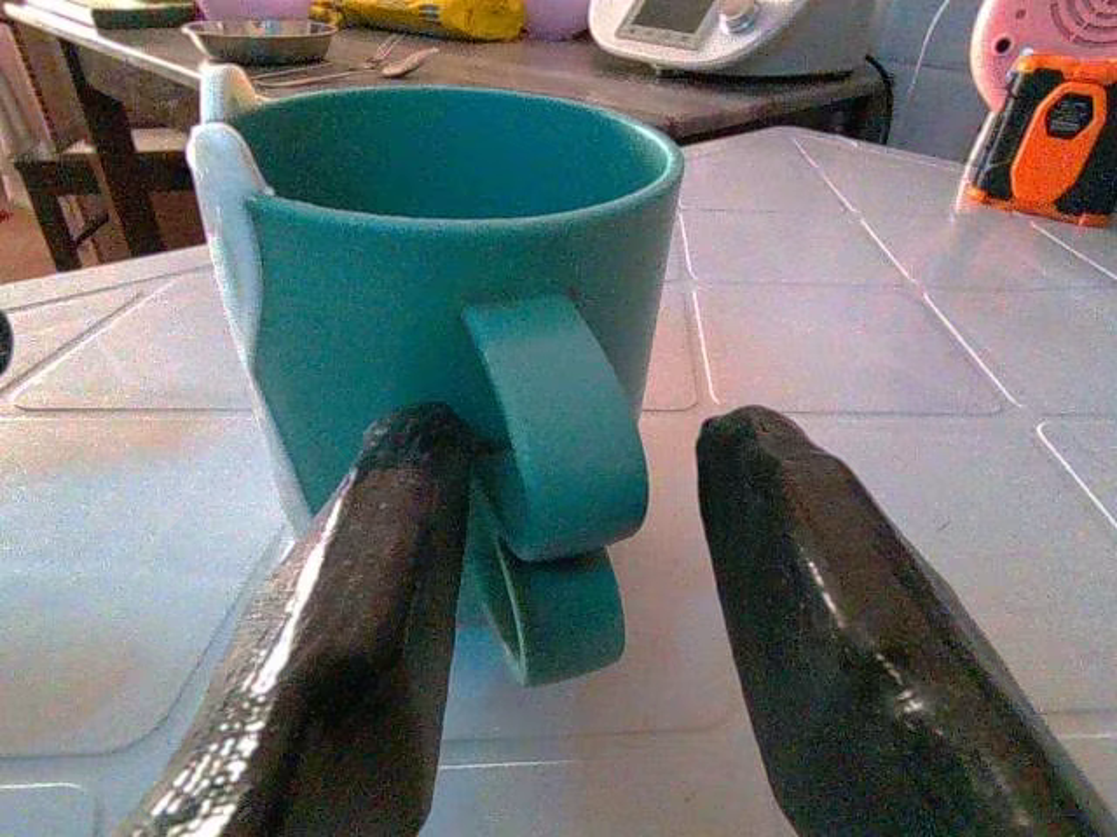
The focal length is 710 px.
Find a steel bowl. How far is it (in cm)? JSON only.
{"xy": [241, 42], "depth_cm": 71.8}
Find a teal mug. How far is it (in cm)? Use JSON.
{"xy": [451, 244], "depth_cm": 9.0}
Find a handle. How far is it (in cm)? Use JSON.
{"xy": [568, 483], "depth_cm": 7.6}
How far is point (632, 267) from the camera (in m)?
0.111
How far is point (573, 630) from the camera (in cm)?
8.9
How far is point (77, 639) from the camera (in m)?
0.146
